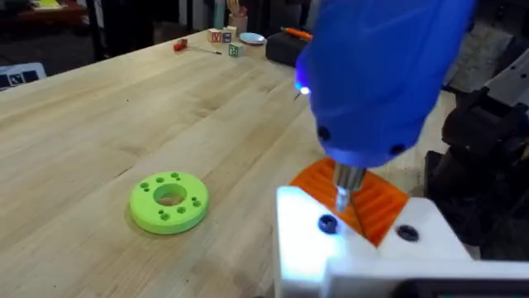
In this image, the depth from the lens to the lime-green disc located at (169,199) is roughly 37.0 centimetres.
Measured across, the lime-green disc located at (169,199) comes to 8.6 centimetres.
